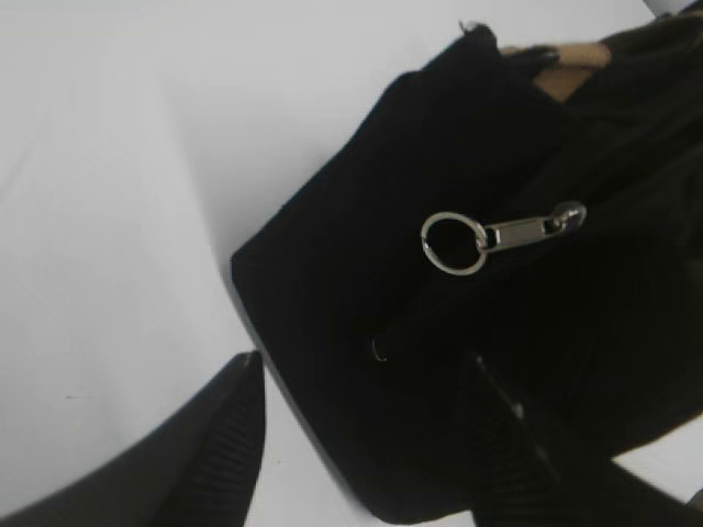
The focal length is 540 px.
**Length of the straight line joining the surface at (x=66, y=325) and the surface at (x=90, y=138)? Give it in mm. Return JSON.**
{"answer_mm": 84}

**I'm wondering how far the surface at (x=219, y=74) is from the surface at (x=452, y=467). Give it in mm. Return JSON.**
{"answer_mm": 217}

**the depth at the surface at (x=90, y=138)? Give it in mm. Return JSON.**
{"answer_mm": 235}

